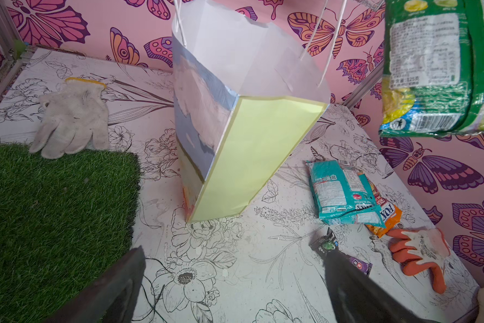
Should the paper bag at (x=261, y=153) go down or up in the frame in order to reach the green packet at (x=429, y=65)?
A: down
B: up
B: up
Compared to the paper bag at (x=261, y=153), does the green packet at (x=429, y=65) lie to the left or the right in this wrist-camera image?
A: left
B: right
B: right
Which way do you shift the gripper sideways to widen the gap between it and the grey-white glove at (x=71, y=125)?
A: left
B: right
B: right
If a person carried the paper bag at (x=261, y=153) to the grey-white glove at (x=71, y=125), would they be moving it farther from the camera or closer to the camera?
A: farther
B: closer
A: farther
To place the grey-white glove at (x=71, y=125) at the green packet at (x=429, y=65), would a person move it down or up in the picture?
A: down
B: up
B: up
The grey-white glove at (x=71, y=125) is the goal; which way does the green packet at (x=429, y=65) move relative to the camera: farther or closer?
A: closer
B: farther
B: farther
